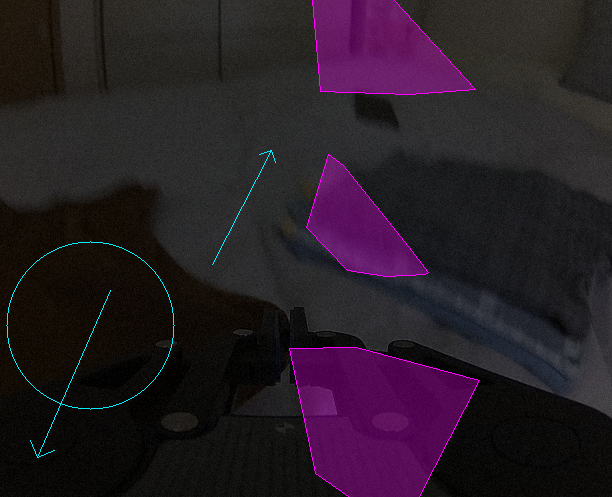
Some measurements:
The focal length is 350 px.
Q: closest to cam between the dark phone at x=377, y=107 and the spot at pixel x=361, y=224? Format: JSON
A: {"answer": "spot at pixel x=361, y=224"}
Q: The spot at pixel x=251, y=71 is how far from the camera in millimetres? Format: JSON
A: {"answer_mm": 2103}
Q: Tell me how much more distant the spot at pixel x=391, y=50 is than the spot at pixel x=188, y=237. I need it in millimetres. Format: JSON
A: {"answer_mm": 1417}
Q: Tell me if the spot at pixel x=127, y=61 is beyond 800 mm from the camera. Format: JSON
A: {"answer": true}
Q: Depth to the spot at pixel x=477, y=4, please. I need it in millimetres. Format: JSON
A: {"answer_mm": 1146}
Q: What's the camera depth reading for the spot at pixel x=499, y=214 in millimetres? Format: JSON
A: {"answer_mm": 272}
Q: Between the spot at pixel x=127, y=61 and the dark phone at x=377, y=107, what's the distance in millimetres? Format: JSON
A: {"answer_mm": 2057}
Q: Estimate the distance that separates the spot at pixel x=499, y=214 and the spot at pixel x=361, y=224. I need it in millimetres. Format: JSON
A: {"answer_mm": 126}
